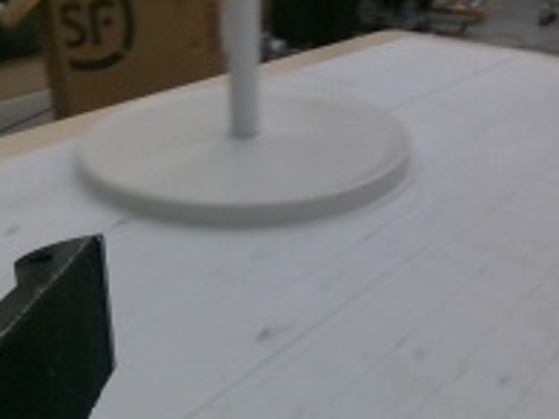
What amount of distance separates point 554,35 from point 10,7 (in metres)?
2.425

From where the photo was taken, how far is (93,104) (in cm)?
192.6

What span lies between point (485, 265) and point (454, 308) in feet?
0.134

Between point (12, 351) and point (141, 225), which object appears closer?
point (12, 351)

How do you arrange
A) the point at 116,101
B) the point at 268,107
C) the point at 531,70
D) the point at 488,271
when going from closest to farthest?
the point at 488,271 → the point at 268,107 → the point at 531,70 → the point at 116,101

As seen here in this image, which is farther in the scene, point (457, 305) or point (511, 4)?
point (511, 4)

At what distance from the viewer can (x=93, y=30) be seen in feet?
6.048

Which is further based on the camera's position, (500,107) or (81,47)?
(81,47)

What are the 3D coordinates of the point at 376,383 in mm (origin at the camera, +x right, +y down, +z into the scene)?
(35, 62, 220)

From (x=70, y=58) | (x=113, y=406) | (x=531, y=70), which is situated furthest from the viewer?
(x=70, y=58)

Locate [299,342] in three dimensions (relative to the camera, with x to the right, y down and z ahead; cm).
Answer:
(0.8, 5.2, 24.0)

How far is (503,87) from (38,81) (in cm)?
209.8

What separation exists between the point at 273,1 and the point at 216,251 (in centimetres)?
290.4

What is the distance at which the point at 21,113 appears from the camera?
7.189ft

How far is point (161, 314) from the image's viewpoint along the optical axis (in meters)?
0.257

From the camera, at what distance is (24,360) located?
0.074 m

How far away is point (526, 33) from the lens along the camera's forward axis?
3.039 m

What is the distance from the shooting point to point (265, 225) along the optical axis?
0.324m

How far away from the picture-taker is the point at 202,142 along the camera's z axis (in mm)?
396

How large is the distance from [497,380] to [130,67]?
6.153ft

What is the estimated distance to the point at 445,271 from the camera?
285mm

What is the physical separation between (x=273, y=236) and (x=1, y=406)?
0.816 ft

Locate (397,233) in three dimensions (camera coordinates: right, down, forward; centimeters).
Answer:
(6.0, 1.3, 31.6)
